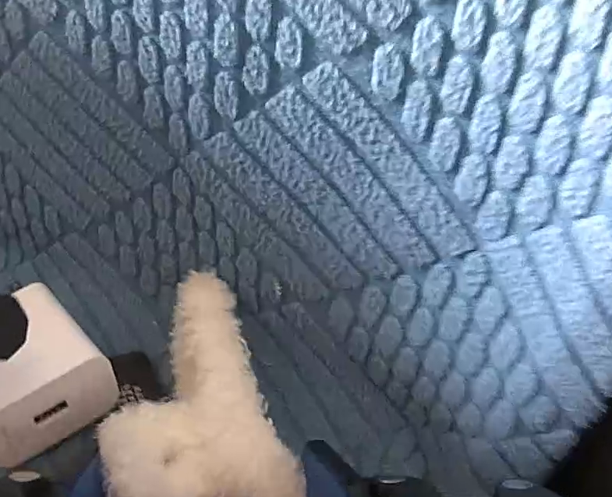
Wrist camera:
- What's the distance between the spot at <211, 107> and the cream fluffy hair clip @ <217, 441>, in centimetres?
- 9.4 cm
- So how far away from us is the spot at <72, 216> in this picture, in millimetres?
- 211 mm
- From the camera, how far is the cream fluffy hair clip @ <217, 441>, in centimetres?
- 13.7 cm
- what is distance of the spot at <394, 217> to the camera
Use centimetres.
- 16.4 cm
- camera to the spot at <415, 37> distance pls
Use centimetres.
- 13.3 cm
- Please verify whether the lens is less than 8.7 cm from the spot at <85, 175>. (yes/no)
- no
